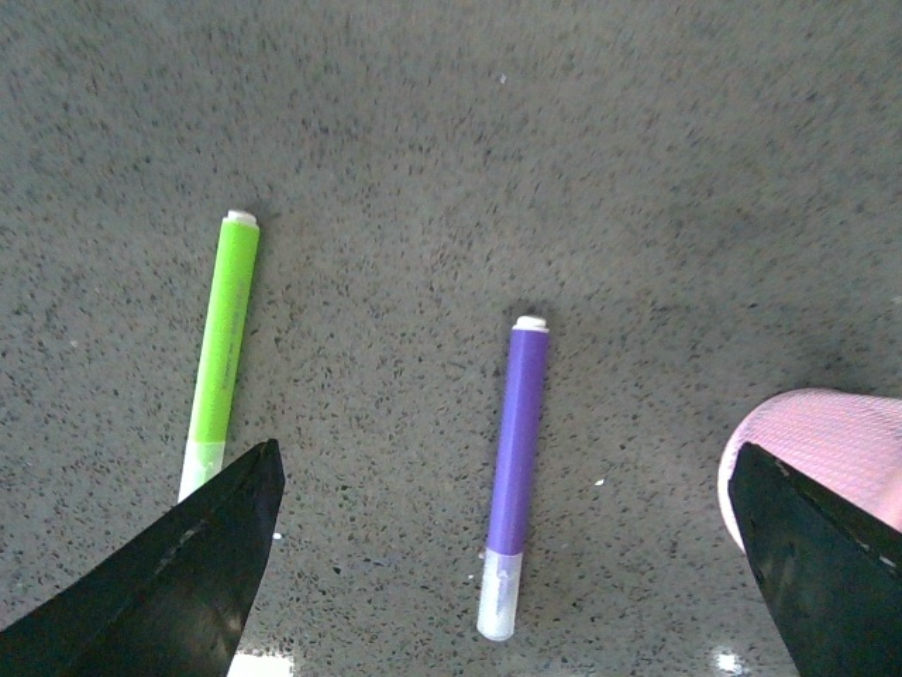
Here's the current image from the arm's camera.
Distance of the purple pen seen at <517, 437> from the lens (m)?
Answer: I'd say 0.230 m.
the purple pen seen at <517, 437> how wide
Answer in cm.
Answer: Just about 1.4 cm.
